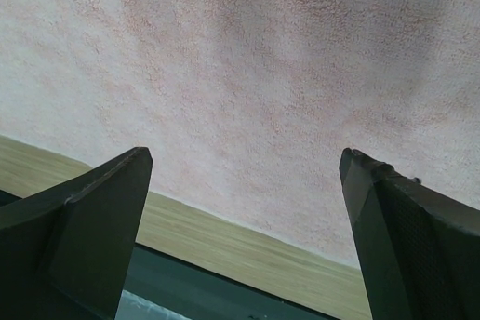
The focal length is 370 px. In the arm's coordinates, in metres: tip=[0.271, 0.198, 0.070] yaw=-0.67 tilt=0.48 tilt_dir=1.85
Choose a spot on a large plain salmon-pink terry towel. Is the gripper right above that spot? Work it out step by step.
Large plain salmon-pink terry towel: pixel (247, 33)
Spot straight below the gripper: (287, 87)
Gap right in the image ≈ -0.022 m
Gap up in the image ≈ 0.028 m
Image right, in the arm's axes = (cos(yaw), sin(yaw)) = (cos(-0.67), sin(-0.67)) = (0.784, -0.621)
Image up, in the arm's axes = (-sin(yaw), cos(yaw)) = (0.621, 0.784)
Move = gap right * image right + gap up * image up = -0.022 * (0.784, -0.621) + 0.028 * (0.621, 0.784) = (0.000, 0.036) m
Goal = tip + move = (0.271, 0.198) + (0.000, 0.036) = (0.271, 0.234) m
Length of the move = sqrt(0.000^2 + 0.036^2) = 0.036 m
Lined up (within 0.02 m)? 0.036 >= 0.02, so no
